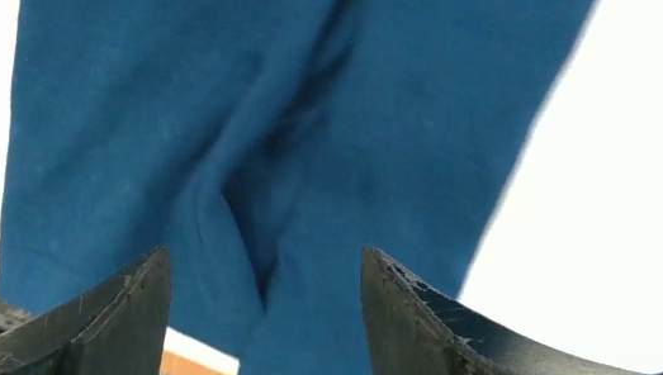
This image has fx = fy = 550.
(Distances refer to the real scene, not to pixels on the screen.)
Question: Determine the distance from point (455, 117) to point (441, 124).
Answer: 0.5 centimeters.

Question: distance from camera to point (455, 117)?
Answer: 20.3 centimeters.

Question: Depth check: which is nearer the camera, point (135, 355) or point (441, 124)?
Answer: Point (135, 355).

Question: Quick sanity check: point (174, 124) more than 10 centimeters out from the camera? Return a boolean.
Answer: True

